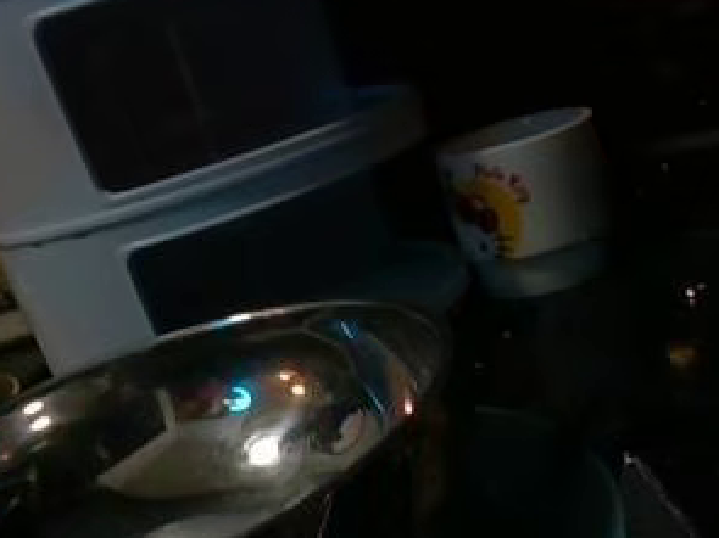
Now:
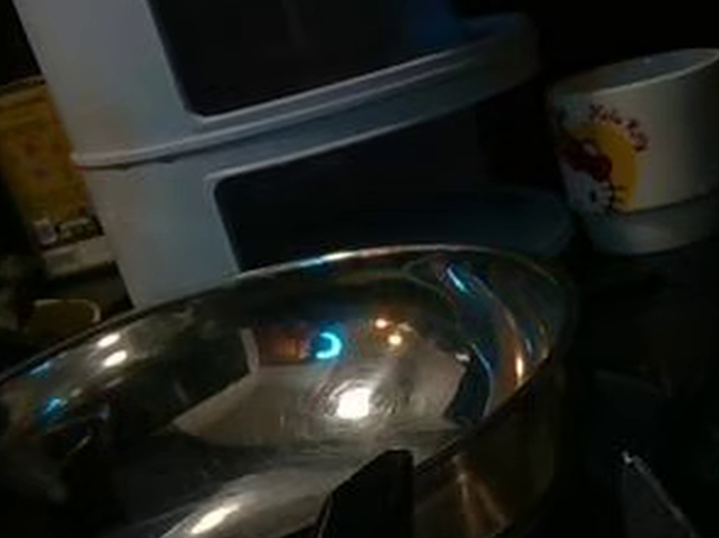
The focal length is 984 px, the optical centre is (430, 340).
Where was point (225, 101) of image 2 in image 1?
[133, 177]
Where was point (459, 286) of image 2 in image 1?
[352, 337]
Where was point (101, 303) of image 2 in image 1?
[19, 375]
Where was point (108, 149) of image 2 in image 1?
[21, 228]
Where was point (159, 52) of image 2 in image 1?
[67, 136]
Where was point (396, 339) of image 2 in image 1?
[299, 390]
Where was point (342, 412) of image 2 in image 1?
[255, 460]
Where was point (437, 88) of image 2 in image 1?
[332, 157]
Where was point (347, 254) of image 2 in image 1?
[250, 315]
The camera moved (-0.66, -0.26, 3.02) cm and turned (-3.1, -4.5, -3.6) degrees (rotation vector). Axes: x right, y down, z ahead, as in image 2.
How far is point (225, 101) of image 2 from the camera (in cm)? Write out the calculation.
Match in image 1: (133, 177)
Lens distortion: small
Without the rotation = (133, 177) rotated by (3.1, 4.5, 3.6) degrees = (225, 110)
Parallax in y = 110 - 101 = 9 px, too small to triangulate
Estimated depth ≈ 42.6 cm
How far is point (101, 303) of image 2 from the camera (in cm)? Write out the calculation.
Match in image 1: (19, 375)
Lens distortion: small
Without the rotation = (19, 375) rotated by (3.1, 4.5, 3.6) degrees = (107, 299)
Parallax in x = 107 - 101 = 6 px, too small to triangulate
Estimated depth ≈ 63.7 cm
